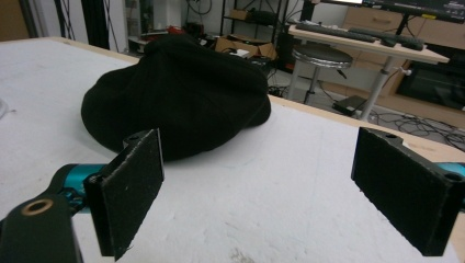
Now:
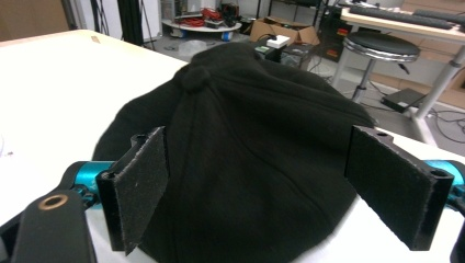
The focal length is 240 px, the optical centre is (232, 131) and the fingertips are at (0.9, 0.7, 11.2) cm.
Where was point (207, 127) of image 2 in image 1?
[158, 71]
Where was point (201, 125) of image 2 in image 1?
[154, 70]
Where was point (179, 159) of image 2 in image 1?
[140, 87]
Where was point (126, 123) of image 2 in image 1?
[105, 82]
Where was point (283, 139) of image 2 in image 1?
[205, 82]
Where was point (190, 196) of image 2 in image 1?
[146, 103]
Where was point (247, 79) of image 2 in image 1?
[184, 47]
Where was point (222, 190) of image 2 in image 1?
[165, 102]
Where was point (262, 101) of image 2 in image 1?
[191, 59]
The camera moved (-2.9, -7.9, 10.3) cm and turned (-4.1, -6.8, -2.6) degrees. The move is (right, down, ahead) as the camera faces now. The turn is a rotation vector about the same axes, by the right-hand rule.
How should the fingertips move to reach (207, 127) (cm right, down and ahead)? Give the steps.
In image 1: (158, 71)
Lens distortion: small
Without the rotation = (158, 71) rotated by (4.1, 6.8, 2.6) degrees = (190, 52)
Disparity in y = 52 - 127 = -75 px
Pixels from centre = 52 - 131 = -79 px
Depth = (focal length * move down - pixels from centre * move ahead) / disparity = (240 * (-7.9) - (-79) * 10.3) / (-75) = (-1896 - (-813.7)) / (-75) = -1082.3 / (-75) = 14.4 cm
Right of the camera = (x - centre x) * depth / focal length = (207 - 232) * 14.4 / 240 = -1.5 cm
Down from the camera = (y - centre y) * depth / focal length = (127 - 131) * 14.4 / 240 = -0.2 cm
Offset = (right, down, depth) - fingertips = (-1.5, -0.2, 14.4) - (0.9, 0.7, 11.2) = (-2.4, -0.9, 3.2) cm
Between the fingers? no
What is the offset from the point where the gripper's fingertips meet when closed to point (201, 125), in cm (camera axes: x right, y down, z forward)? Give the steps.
In image 1: (154, 70)
Lens distortion: small
Without the rotation = (154, 70) rotated by (4.1, 6.8, 2.6) degrees = (186, 51)
Disparity in y = 51 - 125 = -74 px
Pixels from centre = 51 - 131 = -80 px
Depth = (focal length * move down - pixels from centre * move ahead) / disparity = (240 * (-7.9) - (-80) * 10.3) / (-74) = (-1896 - (-824)) / (-74) = -1072 / (-74) = 14.5 cm
Right of the camera = (x - centre x) * depth / focal length = (201 - 232) * 14.5 / 240 = -1.9 cm
Down from the camera = (y - centre y) * depth / focal length = (125 - 131) * 14.5 / 240 = -0.4 cm
Offset = (right, down, depth) - fingertips = (-1.9, -0.4, 14.5) - (0.9, 0.7, 11.2) = (-2.8, -1.1, 3.3) cm
Between the fingers? no
